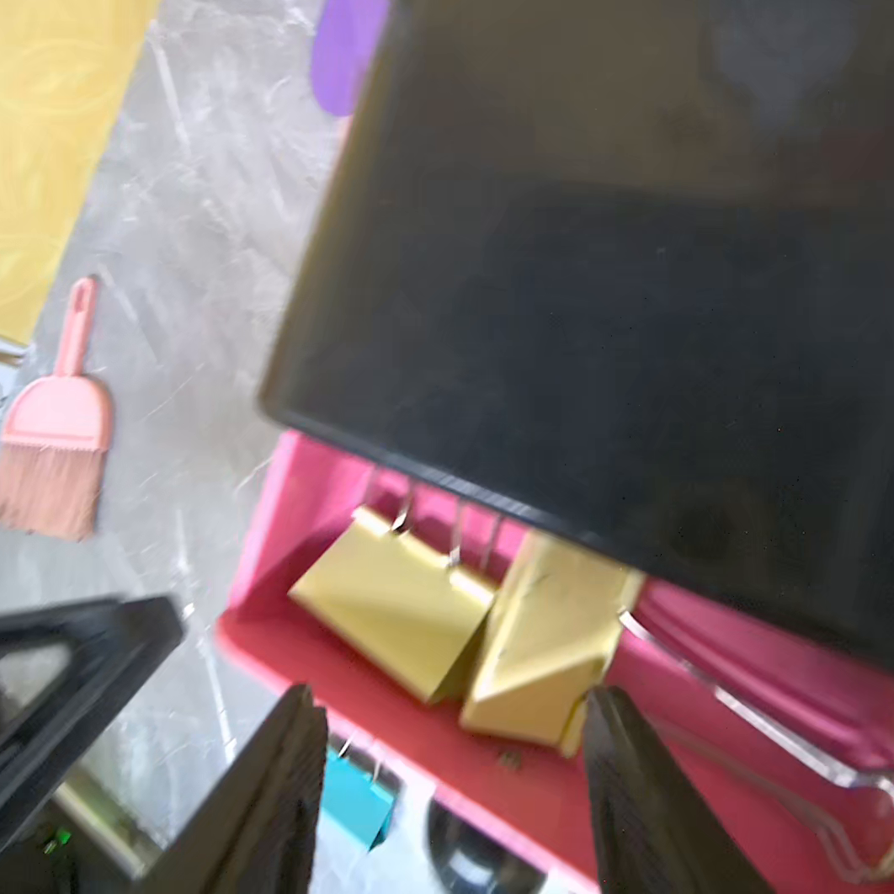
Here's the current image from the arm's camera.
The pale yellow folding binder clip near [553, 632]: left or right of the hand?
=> right
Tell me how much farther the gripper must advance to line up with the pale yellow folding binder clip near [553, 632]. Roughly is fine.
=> roughly 4 cm
